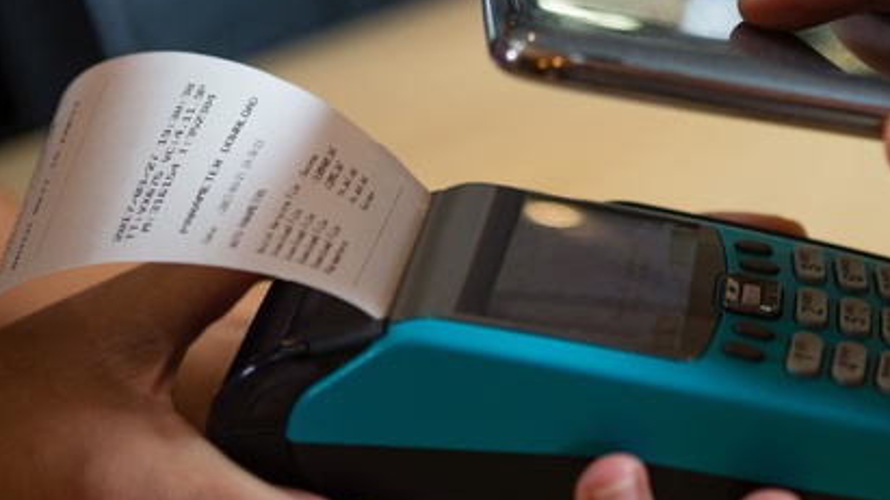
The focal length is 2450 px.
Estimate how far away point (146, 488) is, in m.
0.510
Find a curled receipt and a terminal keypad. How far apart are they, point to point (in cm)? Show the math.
Curled receipt: pixel (215, 182), depth ≈ 52.3 cm
Terminal keypad: pixel (867, 325), depth ≈ 55.1 cm
Difference in the image plane ≈ 14.5 cm
Depth difference = 55.1 − 52.3 = 2.8 cm
Straight-line distance = √(difference in the image plane² + depth difference²) = √(14.5² + 2.8²) = 14.8 cm
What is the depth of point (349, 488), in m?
0.519
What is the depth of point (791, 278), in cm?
56.1
